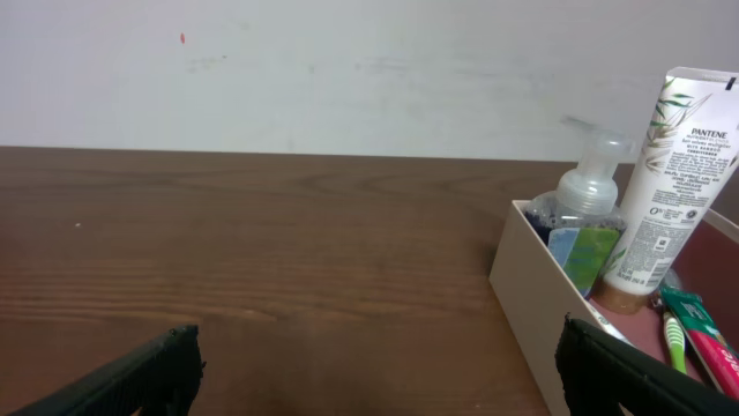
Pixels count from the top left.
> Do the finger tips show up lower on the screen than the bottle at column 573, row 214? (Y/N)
Y.
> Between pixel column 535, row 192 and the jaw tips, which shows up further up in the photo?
In the photo, pixel column 535, row 192 appears further up.
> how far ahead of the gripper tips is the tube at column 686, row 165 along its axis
I'd say 19.2 cm.
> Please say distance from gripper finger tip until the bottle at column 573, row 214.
It measures 25.1 cm.
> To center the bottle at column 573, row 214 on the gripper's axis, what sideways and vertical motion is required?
Go 15.6 cm right and 5.9 cm down.
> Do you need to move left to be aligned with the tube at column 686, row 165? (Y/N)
N.
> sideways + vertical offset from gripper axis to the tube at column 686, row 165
It's 23.3 cm right and 2.0 cm down in the gripper's frame.
